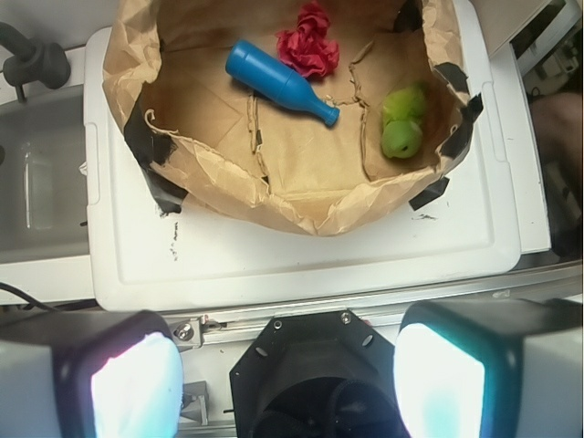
Camera-to-green toy at (401, 128) range?
The camera is 25.5 centimeters from the green toy at (401, 128).
How big is the depth gap between point (179, 274) and point (454, 41)?
Just about 10.8 centimeters.
What's the distance from my viewpoint to the blue bottle at (277, 82)?
The camera is 26.6 centimeters from the blue bottle at (277, 82).
Estimate the true distance between the white tray at (274, 265) and point (124, 182).
Roughly 16.6 centimeters.
